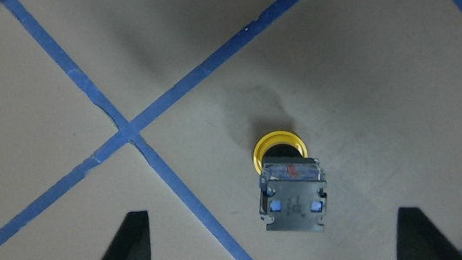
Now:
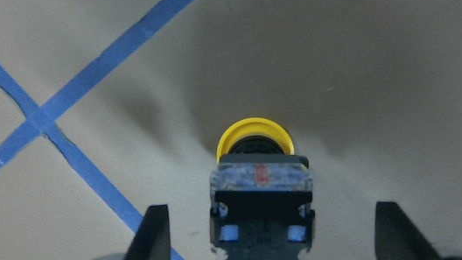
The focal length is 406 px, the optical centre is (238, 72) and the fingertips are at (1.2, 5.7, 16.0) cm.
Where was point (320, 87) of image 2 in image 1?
[325, 111]
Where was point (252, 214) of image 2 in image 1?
[289, 194]
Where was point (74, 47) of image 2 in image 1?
[155, 81]
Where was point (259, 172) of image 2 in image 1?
[291, 169]
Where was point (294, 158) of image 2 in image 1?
[311, 160]
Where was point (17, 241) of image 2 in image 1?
[108, 217]
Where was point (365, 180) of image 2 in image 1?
[356, 175]
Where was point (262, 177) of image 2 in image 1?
[294, 172]
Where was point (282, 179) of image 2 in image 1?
[306, 174]
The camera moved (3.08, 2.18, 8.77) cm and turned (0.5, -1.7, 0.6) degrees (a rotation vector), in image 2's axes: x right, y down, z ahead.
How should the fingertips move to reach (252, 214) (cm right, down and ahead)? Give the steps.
Match in image 1: (289, 194)
Lens distortion: small
With the camera's turn undone = (289, 194) rotated by (-0.5, 1.7, -0.6) degrees = (303, 198)
Parallax in x = 303 - 252 = 51 px
Pixels from centre = 303 - 238 = 65 px
Depth = (focal length · move right - pixels from centre · move ahead) / parallax = (406 · 3.08 - 65 · 8.77) / 51 = (1250.48 - 570.05) / 51 = 680.43 / 51 = 13.3 cm
Right of the camera = (x - centre x) · depth / focal length = (252 - 238) · 13.3 / 406 = 0.5 cm
Down from the camera = (y - centre y) · depth / focal length = (214 - 72) · 13.3 / 406 = 4.7 cm
From the fingertips = (right, down, depth) - fingertips = (0.5, 4.7, 13.3) - (1.2, 5.7, 16.0) = (-0.7, -1.0, -2.7) cm
Would the fingertips close on that exact spot? maybe
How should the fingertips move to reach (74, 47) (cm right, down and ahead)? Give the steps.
Match in image 1: (155, 81)
Lens distortion: small
With the camera's turn undone = (155, 81) rotated by (-0.5, 1.7, -0.6) degrees = (168, 85)
Parallax in x = 168 - 74 = 94 px
Pixels from centre = 168 - 238 = -70 px
Depth = (focal length · move right - pixels from centre · move ahead) / parallax = (406 · 3.08 - (-70) · 8.77) / 94 = (1250.48 - (-613.9)) / 94 = 1864.38 / 94 = 19.8 cm
Right of the camera = (x - centre x) · depth / focal length = (74 - 238) · 19.8 / 406 = -8.0 cm
Down from the camera = (y - centre y) · depth / focal length = (47 - 72) · 19.8 / 406 = -1.2 cm
From the fingertips = (right, down, depth) - fingertips = (-8.0, -1.2, 19.8) - (1.2, 5.7, 16.0) = (-9.2, -6.9, 3.8) cm
Would the fingertips close on that exact spot? no
